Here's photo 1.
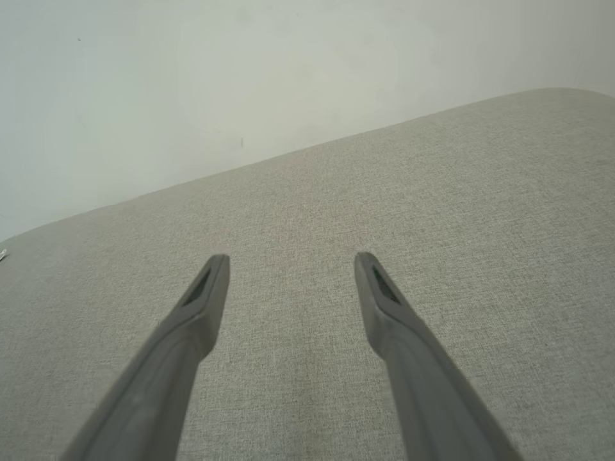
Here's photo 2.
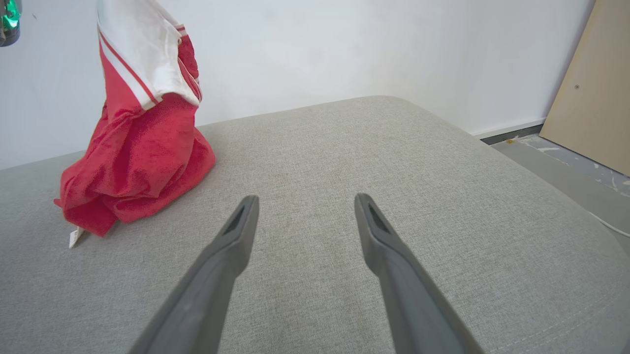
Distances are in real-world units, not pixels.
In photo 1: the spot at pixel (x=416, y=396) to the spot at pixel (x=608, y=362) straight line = 6.0 in
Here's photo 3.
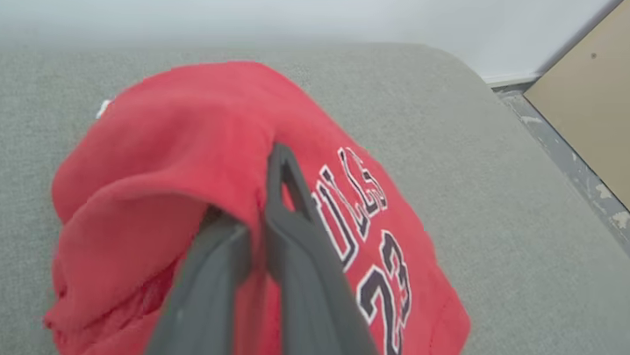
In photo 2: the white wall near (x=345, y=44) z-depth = 23.2 in
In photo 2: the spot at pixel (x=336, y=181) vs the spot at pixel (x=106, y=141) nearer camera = The spot at pixel (x=106, y=141)
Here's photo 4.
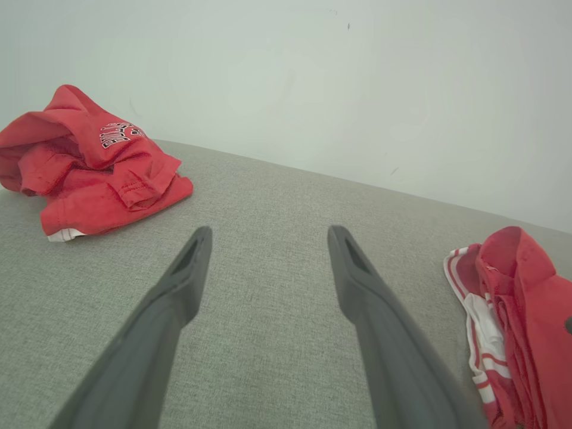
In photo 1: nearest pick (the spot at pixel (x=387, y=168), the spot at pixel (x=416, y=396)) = The spot at pixel (x=416, y=396)
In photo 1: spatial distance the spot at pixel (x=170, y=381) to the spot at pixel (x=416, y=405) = 2.1 in
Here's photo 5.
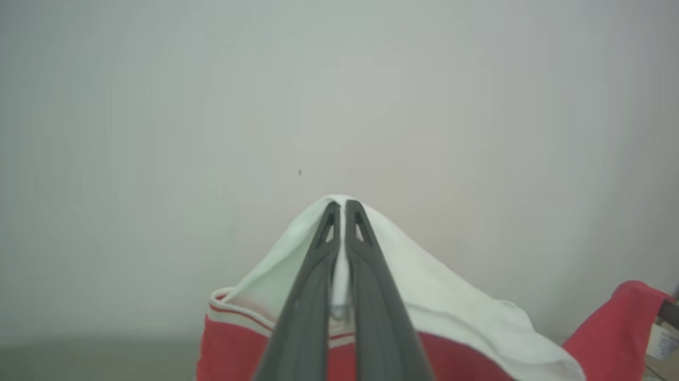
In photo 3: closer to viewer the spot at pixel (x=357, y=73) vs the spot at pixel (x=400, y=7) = The spot at pixel (x=357, y=73)
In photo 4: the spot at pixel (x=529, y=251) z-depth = 10.1 in
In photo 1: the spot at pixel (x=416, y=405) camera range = 2.4 in
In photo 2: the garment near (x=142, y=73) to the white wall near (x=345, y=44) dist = 20.5 in
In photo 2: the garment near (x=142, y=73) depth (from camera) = 8.0 in
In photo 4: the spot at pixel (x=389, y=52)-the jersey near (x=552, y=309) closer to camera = The jersey near (x=552, y=309)
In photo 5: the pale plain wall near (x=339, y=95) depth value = 14.2 in
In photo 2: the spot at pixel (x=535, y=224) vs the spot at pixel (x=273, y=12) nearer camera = The spot at pixel (x=535, y=224)
